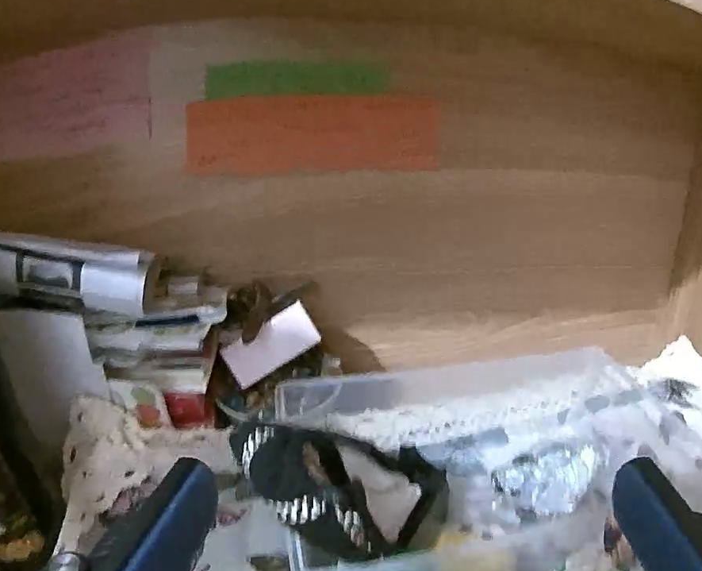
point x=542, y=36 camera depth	38cm
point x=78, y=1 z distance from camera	21cm
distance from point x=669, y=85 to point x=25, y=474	64cm
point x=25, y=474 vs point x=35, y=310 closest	point x=25, y=474
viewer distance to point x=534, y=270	47cm
